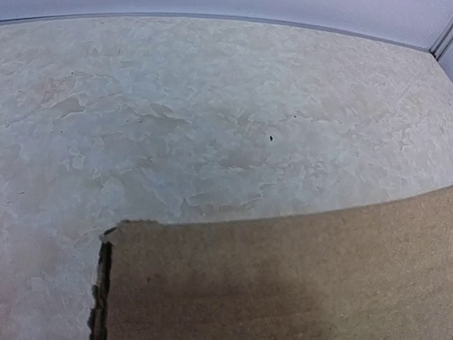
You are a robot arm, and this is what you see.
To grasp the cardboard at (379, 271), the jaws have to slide right.
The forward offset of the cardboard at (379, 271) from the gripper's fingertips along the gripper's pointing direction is 10.3 centimeters.
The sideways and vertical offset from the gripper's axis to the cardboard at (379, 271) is 17.9 centimeters to the right and 15.0 centimeters down.
